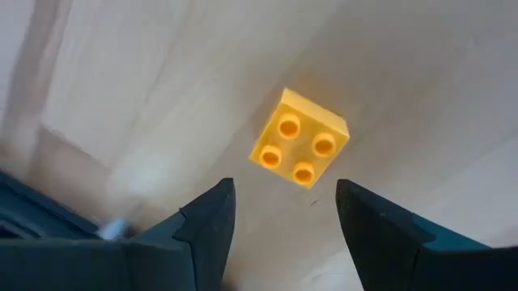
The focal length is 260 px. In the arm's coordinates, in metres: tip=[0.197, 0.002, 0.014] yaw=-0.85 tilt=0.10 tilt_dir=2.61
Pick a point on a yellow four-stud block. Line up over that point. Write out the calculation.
Yellow four-stud block: pixel (299, 149)
Where the gripper would land: (285, 181)
Error right in the image: about 0.006 m
Error up in the image: about 0.016 m
Image right, in the arm's axes = (cos(yaw), sin(yaw)) = (cos(-0.85), sin(-0.85)) = (0.660, -0.751)
Image up, in the arm's axes = (-sin(yaw), cos(yaw)) = (0.751, 0.660)
Move = error right * image right + error up * image up = 0.006 * (0.660, -0.751) + 0.016 * (0.751, 0.660) = (0.016, 0.006) m
Goal = tip + move = (0.197, 0.002) + (0.016, 0.006) = (0.213, 0.008) m
Distance to move = sqrt(0.016^2 + 0.006^2) = 0.017 m
Lined up to begin with (within 0.02 m)? 0.017 < 0.02, so yes
